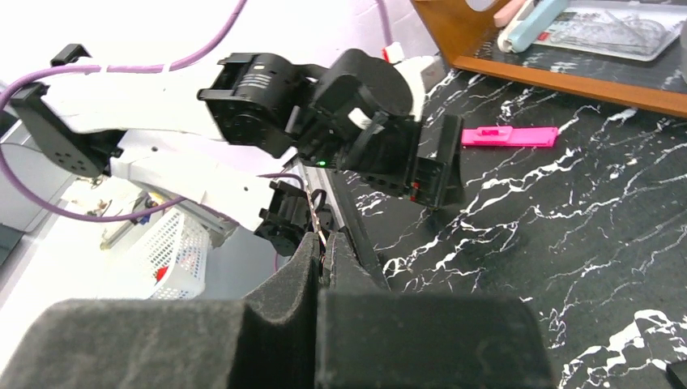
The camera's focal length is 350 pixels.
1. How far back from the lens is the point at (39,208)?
The point at (39,208) sits about 876 millimetres away.
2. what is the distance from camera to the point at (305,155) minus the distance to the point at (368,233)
-211 millimetres.
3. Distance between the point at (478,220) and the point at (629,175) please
Best guess: 158 millimetres.
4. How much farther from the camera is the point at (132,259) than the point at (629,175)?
Depth difference is 552 millimetres.
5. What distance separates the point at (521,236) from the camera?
That's 394 millimetres.
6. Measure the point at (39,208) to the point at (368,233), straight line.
I'd say 871 millimetres.
